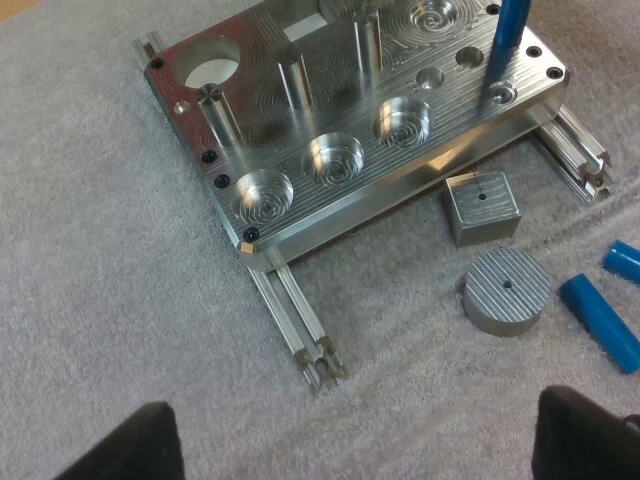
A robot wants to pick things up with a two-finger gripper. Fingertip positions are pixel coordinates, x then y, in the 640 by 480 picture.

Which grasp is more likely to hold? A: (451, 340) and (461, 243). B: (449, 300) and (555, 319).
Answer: B

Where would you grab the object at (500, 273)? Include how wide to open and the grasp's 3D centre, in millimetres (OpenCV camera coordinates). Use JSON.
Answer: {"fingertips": [[449, 277], [559, 317]], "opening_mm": 71, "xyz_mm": [109, 30, 391]}

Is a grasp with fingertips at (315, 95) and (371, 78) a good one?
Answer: No

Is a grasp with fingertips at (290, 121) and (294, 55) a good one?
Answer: Yes

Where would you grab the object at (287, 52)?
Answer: [[269, 94], [324, 79]]

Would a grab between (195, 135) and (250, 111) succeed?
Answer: Yes

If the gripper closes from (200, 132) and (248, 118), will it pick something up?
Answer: Yes

